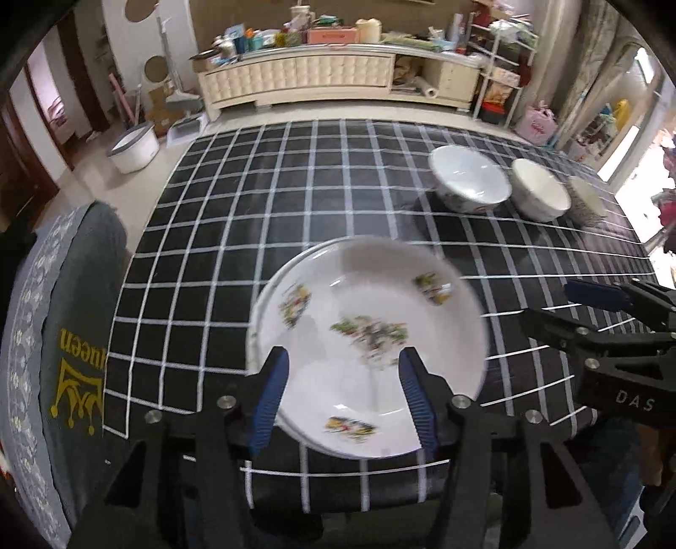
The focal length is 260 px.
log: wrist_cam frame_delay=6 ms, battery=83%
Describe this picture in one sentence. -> Black gripper jaws reach towards a white floral plate on a table with a black and white checked cloth, with bowls nearby and a cluttered cream cabinet behind.
What's the camera depth reading for the black checked tablecloth @ x=254, y=203? -> 31.7 cm
The spot at x=489, y=86 or the spot at x=492, y=402, farther from camera? -> the spot at x=489, y=86
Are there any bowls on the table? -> Yes, there are bowls.
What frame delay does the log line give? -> 6 ms
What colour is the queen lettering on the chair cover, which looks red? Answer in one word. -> Yellow
